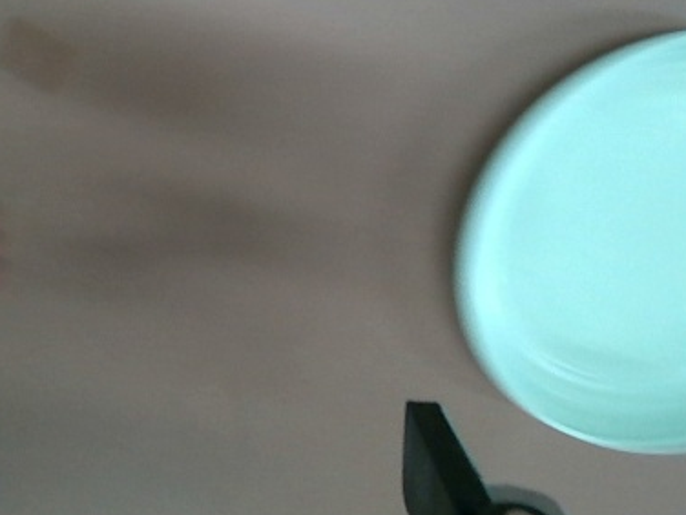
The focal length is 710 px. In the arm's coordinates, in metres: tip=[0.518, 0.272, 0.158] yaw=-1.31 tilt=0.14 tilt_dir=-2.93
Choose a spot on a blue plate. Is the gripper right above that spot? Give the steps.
Blue plate: at (643, 251)
Where the gripper would land: (224, 197)
Offset right in the picture ~ 0.192 m
Offset up in the picture ~ -0.025 m
Picture right, in the arm's axes = (cos(yaw), sin(yaw)) = (cos(-1.31), sin(-1.31)) = (0.258, -0.966)
Picture up, in the arm's axes = (-sin(yaw), cos(yaw)) = (0.966, 0.258)
Move = offset right * picture right + offset up * picture up = 0.192 * (0.258, -0.966) + (-0.025) * (0.966, 0.258) = (0.025, -0.192) m
Target = tip + move = (0.518, 0.272) + (0.025, -0.192) = (0.543, 0.080) m
Distance to move = sqrt(0.025**2 + (-0.192)**2) = 0.194 m
Lined up (within 0.02 m)? 0.194 >= 0.02, so no
